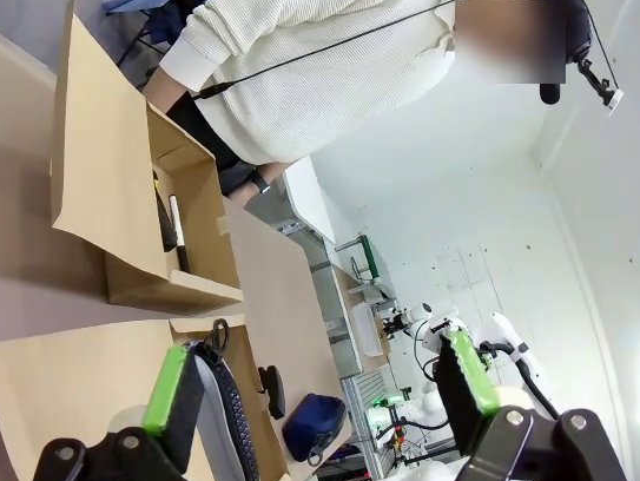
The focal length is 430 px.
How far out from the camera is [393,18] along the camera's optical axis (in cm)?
71.4

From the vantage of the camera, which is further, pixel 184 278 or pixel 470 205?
pixel 470 205

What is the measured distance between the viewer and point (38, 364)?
25.0cm

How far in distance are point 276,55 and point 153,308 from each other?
51.4 cm

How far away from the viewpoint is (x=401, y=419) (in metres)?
2.303

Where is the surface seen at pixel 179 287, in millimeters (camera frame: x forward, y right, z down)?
(441, -150, 50)

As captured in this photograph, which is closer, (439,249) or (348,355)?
(348,355)

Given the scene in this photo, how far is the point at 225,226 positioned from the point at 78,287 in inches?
10.30

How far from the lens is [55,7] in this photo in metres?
1.531

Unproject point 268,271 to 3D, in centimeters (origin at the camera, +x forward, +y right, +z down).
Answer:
(94.2, -11.5, 6.9)

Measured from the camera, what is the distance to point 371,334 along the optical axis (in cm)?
262.5

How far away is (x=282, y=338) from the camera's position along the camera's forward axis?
890 millimetres

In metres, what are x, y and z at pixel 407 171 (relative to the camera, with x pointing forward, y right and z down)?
(3.498, 0.731, -0.574)

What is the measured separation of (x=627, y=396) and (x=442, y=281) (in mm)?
1926

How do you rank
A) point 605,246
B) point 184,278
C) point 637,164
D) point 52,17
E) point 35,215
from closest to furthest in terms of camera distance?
point 35,215
point 184,278
point 52,17
point 637,164
point 605,246

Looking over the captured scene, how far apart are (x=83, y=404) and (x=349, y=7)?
0.730 metres

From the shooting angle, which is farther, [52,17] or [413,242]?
[413,242]

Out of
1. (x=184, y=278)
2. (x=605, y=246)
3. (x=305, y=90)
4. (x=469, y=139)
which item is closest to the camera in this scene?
(x=184, y=278)

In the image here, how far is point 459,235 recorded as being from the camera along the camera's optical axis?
3.596 m

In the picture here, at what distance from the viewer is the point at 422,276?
3.606m

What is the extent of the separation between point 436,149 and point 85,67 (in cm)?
324.8

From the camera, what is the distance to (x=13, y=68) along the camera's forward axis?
1.198ft

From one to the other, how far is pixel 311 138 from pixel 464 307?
2.913 meters
